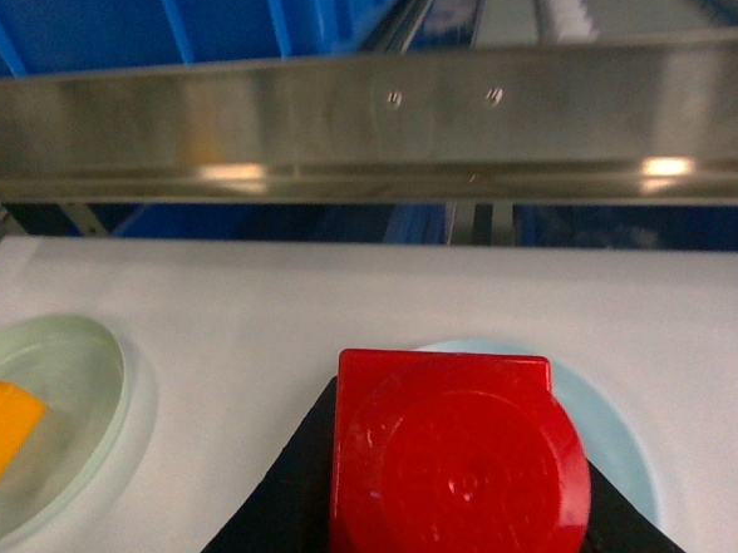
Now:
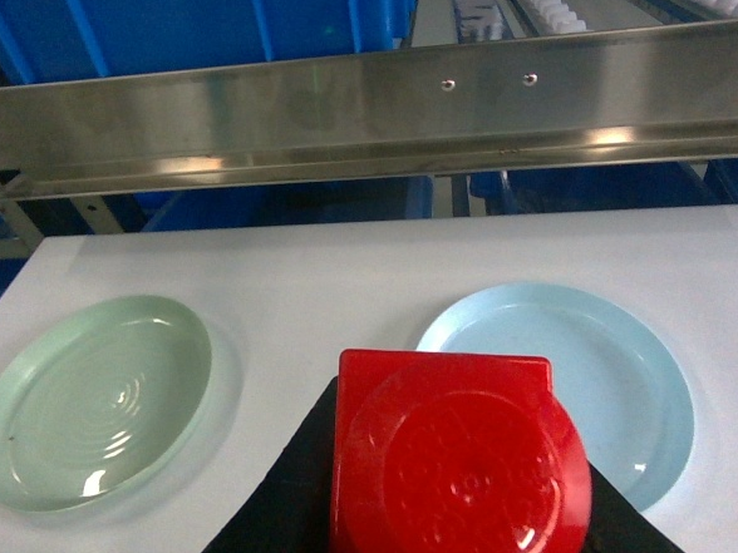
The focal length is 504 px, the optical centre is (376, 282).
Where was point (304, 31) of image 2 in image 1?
[222, 30]
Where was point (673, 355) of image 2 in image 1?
[650, 458]
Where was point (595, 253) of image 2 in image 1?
[583, 306]
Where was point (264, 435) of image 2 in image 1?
[154, 497]
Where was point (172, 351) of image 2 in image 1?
[88, 381]
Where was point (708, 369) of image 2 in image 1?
[697, 480]
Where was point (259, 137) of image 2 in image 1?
[186, 149]
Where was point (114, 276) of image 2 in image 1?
[59, 285]
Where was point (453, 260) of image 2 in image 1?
[413, 299]
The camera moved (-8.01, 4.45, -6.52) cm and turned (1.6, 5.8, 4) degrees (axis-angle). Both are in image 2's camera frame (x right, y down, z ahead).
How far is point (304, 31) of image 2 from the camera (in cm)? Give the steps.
Same point in image 1: (222, 30)
Lens distortion: small
Without the rotation = (222, 30) rotated by (-1.6, -5.8, -4) degrees = (149, 51)
Shift in x = 149 − 304 = -155 px
Pixels from centre = 149 − 376 = -227 px
Depth = (focal length × move right − pixels from centre × move ahead) ÷ shift = (504 × (-8.01) − (-227) × (-6.52)) ÷ (-155) = (-4037.04 − 1480.04) ÷ (-155) = -5517.08 ÷ (-155) = 35.6 cm
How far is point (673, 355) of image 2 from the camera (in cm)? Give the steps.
Same point in image 1: (650, 458)
Lens distortion: small
Without the rotation = (650, 458) rotated by (-1.6, -5.8, -4) degrees = (601, 448)
Shift in y = 448 − 355 = 93 px
Pixels from centre = 448 − 282 = 166 px
Depth = (focal length × move down − pixels from centre × move ahead) ÷ shift = (504 × 4.45 − 166 × (-6.52)) ÷ 93 = (2242.8 − (-1082.32)) ÷ 93 = 3325.12 ÷ 93 = 35.8 cm
